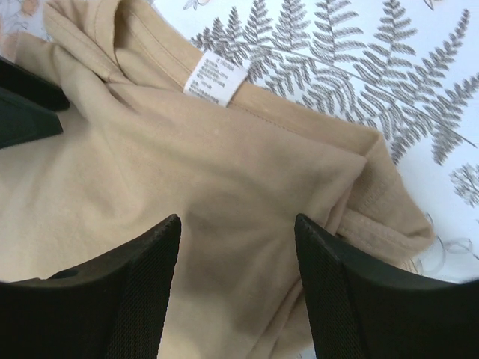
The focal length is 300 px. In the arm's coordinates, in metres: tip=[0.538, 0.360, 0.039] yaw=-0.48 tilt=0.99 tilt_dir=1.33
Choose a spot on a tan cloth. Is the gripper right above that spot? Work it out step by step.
Tan cloth: at (145, 152)
Going straight down, the gripper lands at: (239, 220)
Error right in the image ≈ -0.055 m
Error up in the image ≈ 0.038 m
Image right, in the arm's axes = (cos(yaw), sin(yaw)) = (cos(-0.48), sin(-0.48)) = (0.887, -0.462)
Image up, in the arm's axes = (-sin(yaw), cos(yaw)) = (0.462, 0.887)
Move = error right * image right + error up * image up = -0.055 * (0.887, -0.462) + 0.038 * (0.462, 0.887) = (-0.031, 0.059) m
New position = tip + move = (0.538, 0.360) + (-0.031, 0.059) = (0.507, 0.419) m
Length of the move = sqrt((-0.031)^2 + 0.059^2) = 0.067 m
Lined up (within 0.02 m)? 0.067 >= 0.02, so no
